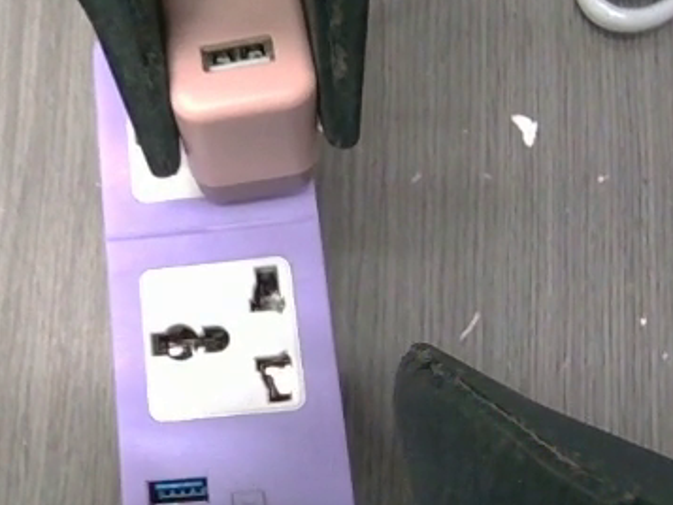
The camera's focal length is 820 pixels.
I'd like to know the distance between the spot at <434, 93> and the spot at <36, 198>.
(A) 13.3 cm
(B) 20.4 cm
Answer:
A
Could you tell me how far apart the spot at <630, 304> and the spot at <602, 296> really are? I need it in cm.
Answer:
0.8 cm.
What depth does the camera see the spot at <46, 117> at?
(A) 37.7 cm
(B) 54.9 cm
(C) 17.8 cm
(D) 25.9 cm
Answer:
D
